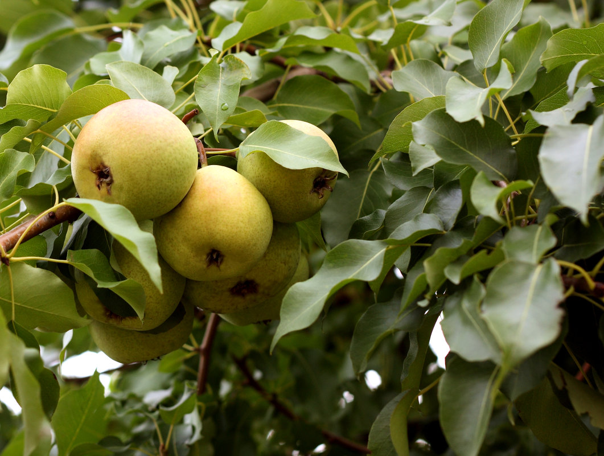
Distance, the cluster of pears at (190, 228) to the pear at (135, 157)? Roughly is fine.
Around 45 millimeters.

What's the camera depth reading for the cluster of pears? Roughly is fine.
Around 416 millimeters.

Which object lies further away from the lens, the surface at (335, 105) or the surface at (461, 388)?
The surface at (335, 105).

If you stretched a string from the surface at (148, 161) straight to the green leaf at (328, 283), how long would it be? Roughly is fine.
Around 106 millimeters.

